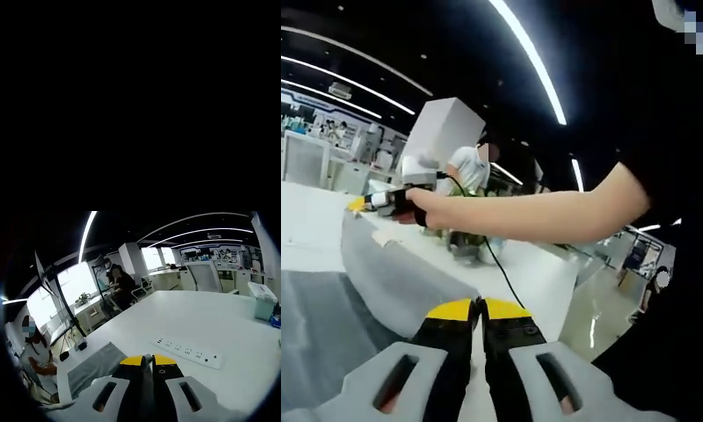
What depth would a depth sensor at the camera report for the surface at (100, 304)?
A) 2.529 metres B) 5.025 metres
A) 2.529 metres
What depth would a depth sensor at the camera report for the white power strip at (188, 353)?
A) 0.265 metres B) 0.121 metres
A) 0.265 metres
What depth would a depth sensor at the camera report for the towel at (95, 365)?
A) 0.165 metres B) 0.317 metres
B) 0.317 metres
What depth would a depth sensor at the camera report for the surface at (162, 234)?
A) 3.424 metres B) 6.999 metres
A) 3.424 metres
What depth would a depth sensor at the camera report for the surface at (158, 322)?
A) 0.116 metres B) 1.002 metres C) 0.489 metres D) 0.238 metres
C) 0.489 metres
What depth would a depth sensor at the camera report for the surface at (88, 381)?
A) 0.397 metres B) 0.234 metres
B) 0.234 metres
